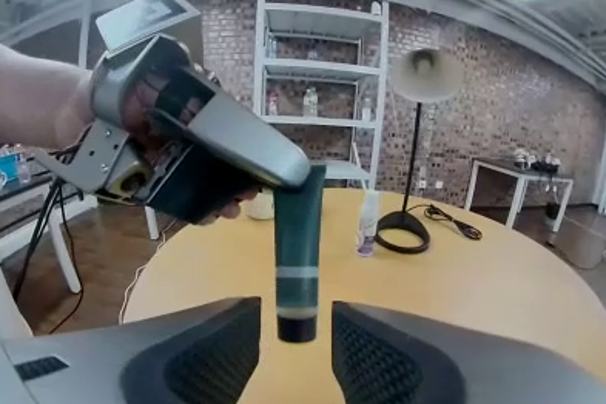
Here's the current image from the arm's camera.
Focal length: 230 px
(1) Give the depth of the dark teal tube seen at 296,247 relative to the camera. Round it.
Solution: 0.13 meters.
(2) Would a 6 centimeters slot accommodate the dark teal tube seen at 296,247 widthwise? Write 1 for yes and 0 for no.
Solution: 1
